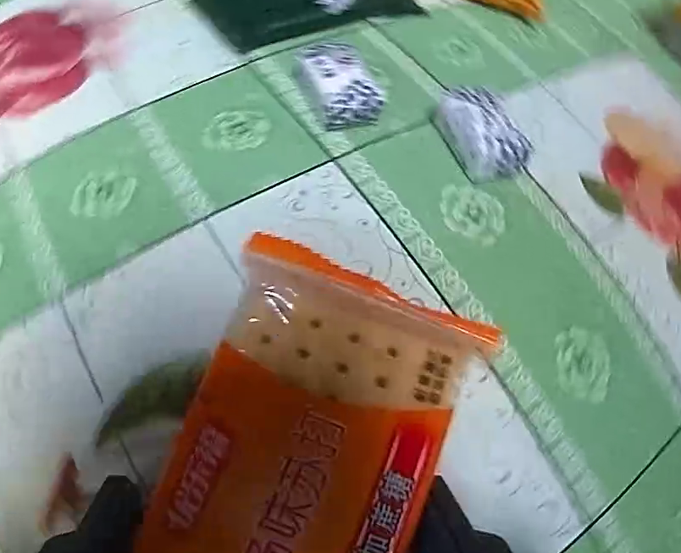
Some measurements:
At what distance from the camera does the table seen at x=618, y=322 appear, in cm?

15.4 cm

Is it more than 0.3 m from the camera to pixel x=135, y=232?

no

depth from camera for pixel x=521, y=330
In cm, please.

14.8 cm

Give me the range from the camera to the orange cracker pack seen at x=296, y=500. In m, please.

0.098 m

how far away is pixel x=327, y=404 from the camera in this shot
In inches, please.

4.4 in

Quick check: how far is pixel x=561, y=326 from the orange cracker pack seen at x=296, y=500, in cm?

9.8 cm

